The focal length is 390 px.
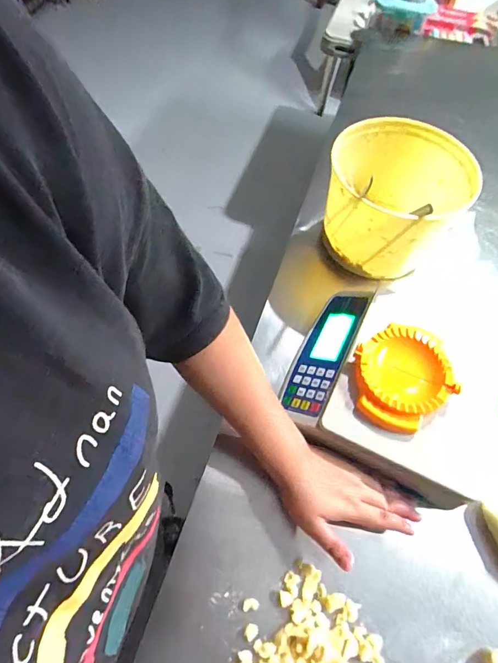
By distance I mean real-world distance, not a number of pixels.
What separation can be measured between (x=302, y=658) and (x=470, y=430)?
32.7 centimetres

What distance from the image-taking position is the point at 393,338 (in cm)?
45.6

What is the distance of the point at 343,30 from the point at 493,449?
1.37 metres

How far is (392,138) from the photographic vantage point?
0.59 m

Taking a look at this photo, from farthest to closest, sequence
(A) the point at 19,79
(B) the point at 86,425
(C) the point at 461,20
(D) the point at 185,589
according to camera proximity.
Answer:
(C) the point at 461,20 > (D) the point at 185,589 > (B) the point at 86,425 > (A) the point at 19,79

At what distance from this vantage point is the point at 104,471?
0.566ft

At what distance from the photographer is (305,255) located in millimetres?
721

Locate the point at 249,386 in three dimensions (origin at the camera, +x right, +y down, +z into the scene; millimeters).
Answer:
(1, 56, 398)

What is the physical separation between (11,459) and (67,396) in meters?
0.03

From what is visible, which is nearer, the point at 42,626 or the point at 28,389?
the point at 28,389

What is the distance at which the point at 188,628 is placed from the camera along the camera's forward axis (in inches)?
15.00

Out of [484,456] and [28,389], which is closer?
[28,389]

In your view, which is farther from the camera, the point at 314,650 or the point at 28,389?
the point at 314,650

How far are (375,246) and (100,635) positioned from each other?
499mm

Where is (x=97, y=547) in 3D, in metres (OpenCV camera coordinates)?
(-0.074, 0.107, 0.194)

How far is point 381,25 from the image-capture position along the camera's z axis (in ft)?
3.74

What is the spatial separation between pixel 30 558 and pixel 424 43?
1452 mm

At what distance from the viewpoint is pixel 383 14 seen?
3.684ft

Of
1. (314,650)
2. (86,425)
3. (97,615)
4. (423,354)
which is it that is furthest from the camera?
(423,354)

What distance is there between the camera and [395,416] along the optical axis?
0.42 m

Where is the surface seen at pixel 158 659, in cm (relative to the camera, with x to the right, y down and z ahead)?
(-8.5, 31.0, 36.9)

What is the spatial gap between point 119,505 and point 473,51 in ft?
4.76

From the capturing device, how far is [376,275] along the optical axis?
592mm
